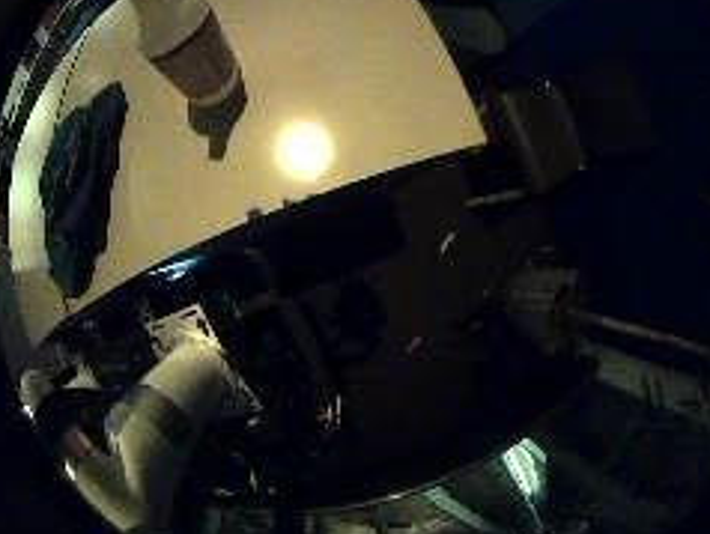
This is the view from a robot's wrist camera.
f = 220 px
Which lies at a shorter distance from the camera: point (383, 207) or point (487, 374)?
Point (383, 207).

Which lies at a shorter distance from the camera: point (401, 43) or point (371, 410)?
Point (401, 43).

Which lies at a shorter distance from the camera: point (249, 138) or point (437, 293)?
Point (249, 138).

